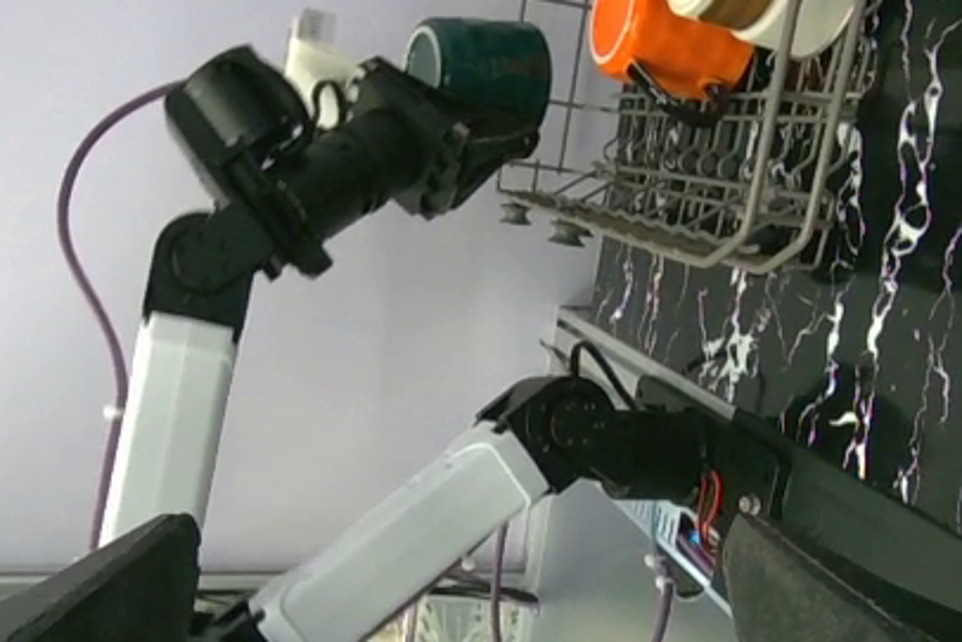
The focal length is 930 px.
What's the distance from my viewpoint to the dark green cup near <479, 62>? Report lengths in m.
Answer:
approx. 0.635 m
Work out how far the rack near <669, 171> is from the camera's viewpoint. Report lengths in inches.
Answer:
approx. 28.0 in
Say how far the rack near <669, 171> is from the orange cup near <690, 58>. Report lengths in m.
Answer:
approx. 0.131 m
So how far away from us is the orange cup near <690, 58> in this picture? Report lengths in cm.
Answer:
approx. 58.8 cm
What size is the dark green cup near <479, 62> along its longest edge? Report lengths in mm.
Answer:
approx. 100 mm
